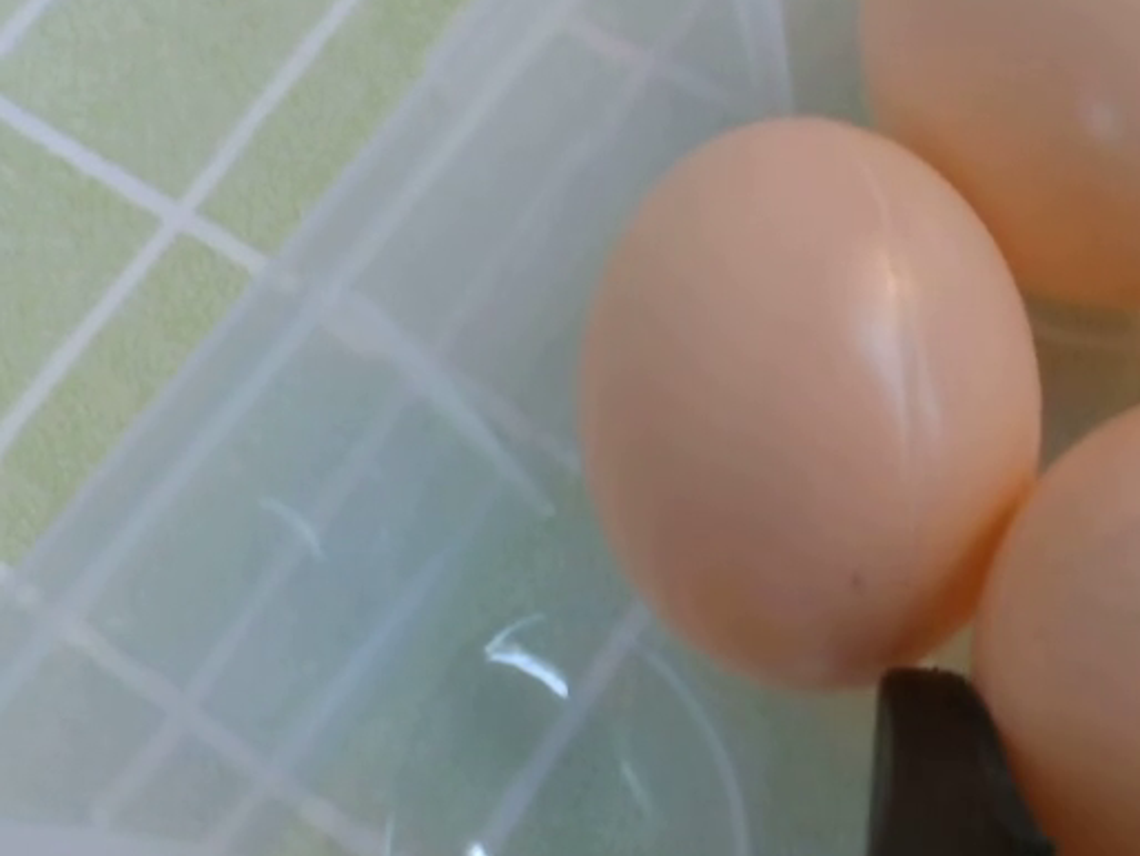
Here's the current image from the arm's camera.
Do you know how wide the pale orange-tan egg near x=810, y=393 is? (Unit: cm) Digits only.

4.1

